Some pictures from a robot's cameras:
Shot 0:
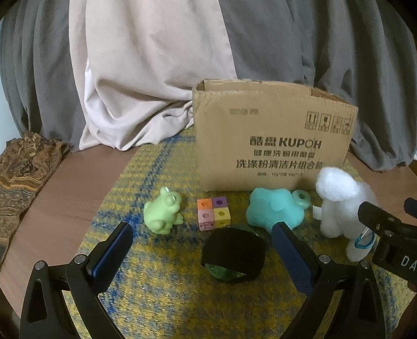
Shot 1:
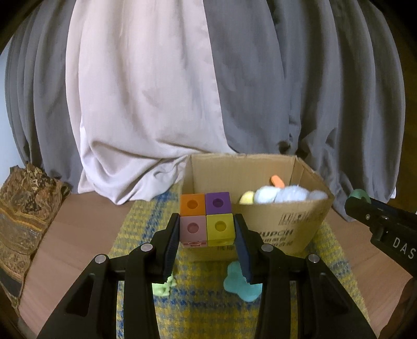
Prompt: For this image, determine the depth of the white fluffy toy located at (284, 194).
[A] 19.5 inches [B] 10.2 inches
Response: B

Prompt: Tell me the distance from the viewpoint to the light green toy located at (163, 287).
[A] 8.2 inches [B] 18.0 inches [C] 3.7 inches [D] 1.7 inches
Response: A

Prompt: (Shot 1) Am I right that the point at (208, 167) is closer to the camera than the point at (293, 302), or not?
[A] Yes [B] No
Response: B

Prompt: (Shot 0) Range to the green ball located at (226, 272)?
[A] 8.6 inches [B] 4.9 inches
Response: B

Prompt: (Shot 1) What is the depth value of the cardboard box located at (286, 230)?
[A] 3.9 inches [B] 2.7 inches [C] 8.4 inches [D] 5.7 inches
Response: C

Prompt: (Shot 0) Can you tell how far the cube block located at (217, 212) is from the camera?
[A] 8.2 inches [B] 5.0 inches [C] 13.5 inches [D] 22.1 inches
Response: A

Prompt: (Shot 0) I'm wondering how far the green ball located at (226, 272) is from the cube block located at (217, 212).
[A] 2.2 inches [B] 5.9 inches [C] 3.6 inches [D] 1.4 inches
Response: C

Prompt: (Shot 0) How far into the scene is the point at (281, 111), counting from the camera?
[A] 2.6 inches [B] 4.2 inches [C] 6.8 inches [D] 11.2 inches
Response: C

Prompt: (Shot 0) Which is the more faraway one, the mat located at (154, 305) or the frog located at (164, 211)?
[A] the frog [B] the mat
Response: A

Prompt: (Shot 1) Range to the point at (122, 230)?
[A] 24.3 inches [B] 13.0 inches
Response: B

